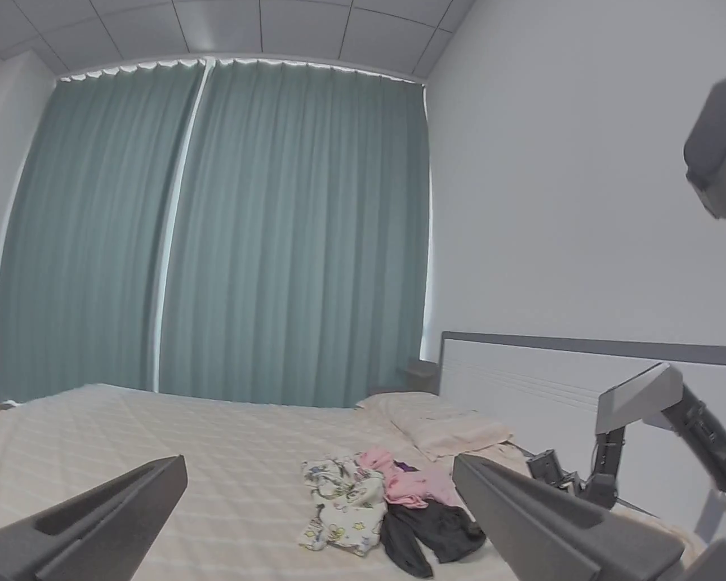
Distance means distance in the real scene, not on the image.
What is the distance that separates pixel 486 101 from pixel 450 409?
163.6cm

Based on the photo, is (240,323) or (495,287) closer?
(495,287)

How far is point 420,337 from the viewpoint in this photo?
2054 millimetres

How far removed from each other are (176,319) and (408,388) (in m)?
1.620

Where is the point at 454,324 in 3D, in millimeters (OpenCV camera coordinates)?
(533, 189, 1669)

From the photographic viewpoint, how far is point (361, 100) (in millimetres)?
2125

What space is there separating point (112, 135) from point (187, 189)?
0.870 m

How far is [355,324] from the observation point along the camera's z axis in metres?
1.933

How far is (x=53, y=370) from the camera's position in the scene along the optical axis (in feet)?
4.322

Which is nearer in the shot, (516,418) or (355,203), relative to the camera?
(516,418)

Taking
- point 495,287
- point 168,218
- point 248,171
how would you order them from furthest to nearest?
point 248,171
point 168,218
point 495,287

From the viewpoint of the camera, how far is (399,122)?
2181mm

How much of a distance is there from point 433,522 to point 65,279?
8.194 feet

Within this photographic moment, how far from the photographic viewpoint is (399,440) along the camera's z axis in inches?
41.44

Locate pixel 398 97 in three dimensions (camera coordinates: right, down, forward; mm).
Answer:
(331, -1591, 2213)

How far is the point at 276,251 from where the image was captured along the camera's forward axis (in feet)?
6.026

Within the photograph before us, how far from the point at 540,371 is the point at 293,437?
37.87 inches

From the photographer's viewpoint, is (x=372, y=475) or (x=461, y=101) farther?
(x=461, y=101)

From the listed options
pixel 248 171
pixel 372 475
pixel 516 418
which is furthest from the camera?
pixel 248 171

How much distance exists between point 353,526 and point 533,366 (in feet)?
2.893

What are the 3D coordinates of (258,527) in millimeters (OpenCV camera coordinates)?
(-206, 498, 470)

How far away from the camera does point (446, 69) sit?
74.79 inches

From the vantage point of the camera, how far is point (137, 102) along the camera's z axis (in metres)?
1.669
